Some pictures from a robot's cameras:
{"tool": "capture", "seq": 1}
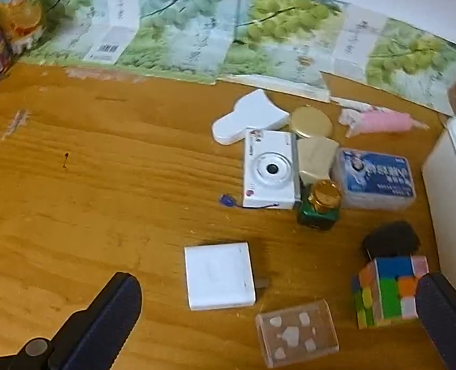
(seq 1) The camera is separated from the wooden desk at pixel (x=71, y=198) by 32.6 centimetres.
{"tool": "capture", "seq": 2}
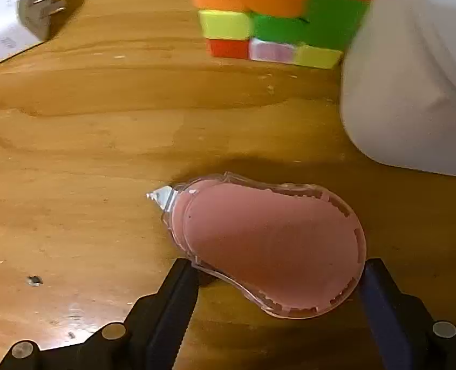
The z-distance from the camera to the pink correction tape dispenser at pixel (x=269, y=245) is 11.0 centimetres.
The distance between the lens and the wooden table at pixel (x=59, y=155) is 13.8 centimetres.
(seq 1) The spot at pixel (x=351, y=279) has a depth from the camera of 29.8 centimetres.
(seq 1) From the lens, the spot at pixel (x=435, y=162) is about 33.2 centimetres away.
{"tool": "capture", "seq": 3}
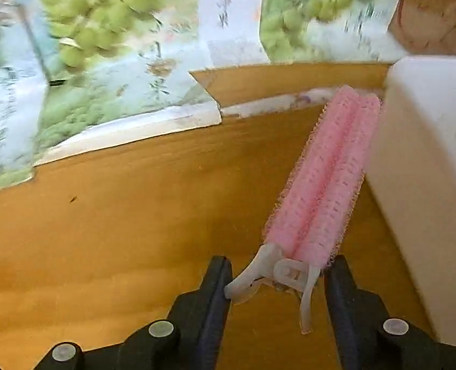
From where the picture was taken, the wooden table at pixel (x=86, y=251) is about 19.5 centimetres away.
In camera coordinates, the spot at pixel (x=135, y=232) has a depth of 20.3 centimetres.
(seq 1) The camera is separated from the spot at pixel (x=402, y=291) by 23.8 centimetres.
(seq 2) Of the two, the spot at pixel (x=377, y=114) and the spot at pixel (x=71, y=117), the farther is the spot at pixel (x=71, y=117).
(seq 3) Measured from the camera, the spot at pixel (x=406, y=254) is 17.9 centimetres away.
